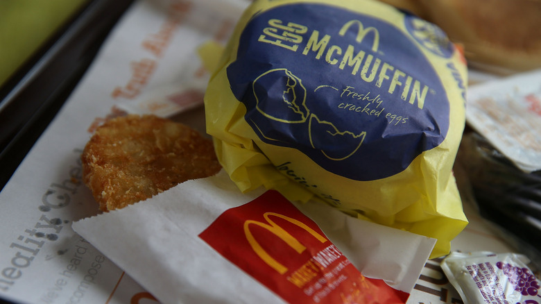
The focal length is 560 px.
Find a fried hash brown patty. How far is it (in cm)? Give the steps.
Position in the image: (143, 159)
Endpoints: (84, 169), (213, 147)
Apparent size = √((213 - 84)² + (169 - 147)²) = 131 px
Actual size ≈ 6.1 cm
Distance = focal length × actual size / apparent size = 560 × 6.1 / 131 = 26.1 cm
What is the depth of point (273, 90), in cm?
22.8
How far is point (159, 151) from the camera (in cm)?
26.4
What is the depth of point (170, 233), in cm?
22.5
